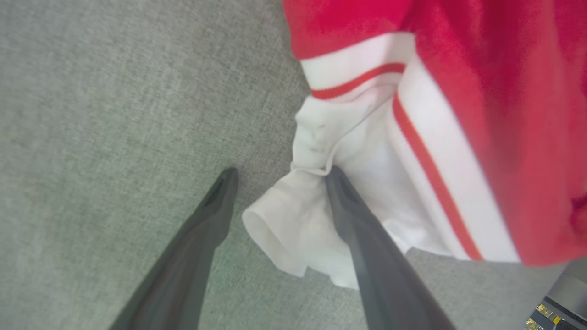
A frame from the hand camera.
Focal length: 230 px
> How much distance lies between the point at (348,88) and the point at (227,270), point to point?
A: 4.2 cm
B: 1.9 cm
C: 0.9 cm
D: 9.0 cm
D
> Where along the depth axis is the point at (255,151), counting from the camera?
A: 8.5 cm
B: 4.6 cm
A
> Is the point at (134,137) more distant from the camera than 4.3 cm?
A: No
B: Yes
B
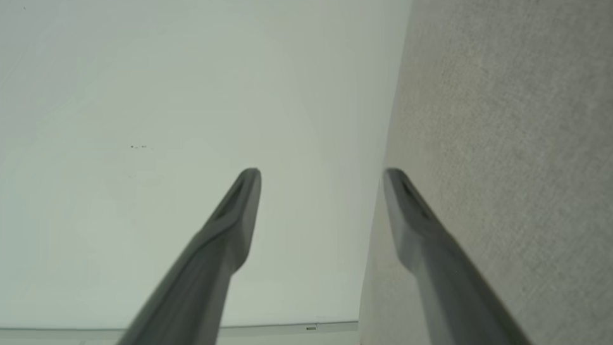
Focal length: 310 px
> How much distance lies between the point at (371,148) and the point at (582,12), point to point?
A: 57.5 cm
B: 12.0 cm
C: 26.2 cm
A
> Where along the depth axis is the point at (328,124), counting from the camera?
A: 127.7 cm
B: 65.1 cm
B
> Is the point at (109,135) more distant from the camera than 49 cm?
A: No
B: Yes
B
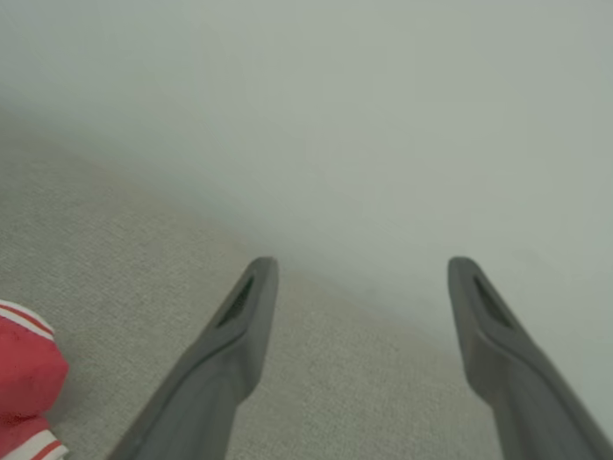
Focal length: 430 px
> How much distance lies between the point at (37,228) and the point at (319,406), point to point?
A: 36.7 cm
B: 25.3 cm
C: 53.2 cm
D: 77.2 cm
B
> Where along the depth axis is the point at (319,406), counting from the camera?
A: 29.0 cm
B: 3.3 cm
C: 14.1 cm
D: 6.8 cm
A
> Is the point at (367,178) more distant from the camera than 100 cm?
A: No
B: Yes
A
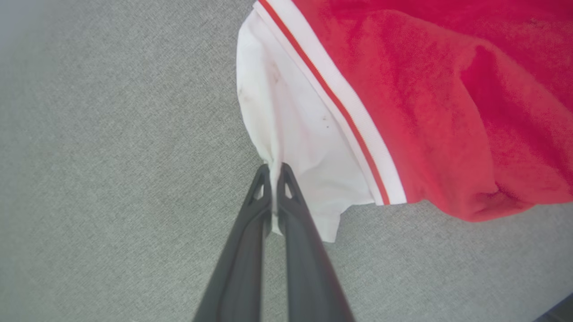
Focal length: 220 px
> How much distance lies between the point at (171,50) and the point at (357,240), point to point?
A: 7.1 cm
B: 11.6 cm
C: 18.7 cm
C
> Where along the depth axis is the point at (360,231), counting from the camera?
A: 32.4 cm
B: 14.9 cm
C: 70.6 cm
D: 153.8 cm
B
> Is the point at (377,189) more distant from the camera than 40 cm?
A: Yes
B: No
B
